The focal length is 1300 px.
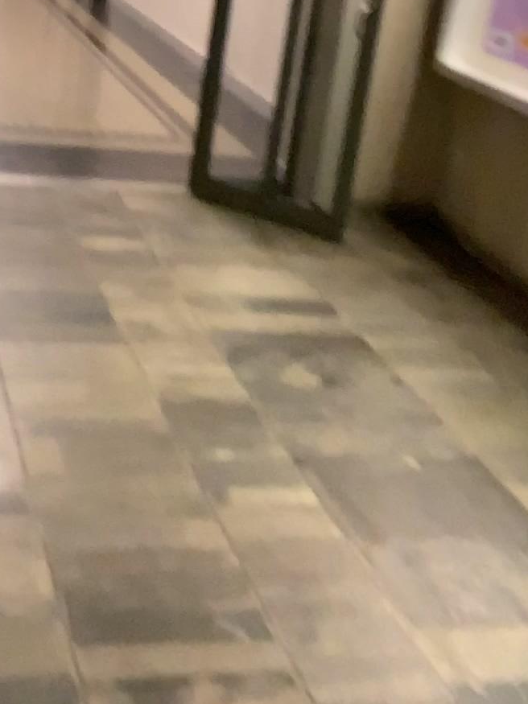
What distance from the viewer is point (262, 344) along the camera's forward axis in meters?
4.47

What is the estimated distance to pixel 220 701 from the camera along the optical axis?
8.68ft

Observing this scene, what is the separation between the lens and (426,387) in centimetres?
434

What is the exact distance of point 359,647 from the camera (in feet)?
9.52

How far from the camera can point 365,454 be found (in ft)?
12.5

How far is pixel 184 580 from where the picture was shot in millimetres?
3026

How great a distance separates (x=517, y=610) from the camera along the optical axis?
3.15 metres

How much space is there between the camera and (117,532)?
10.4ft
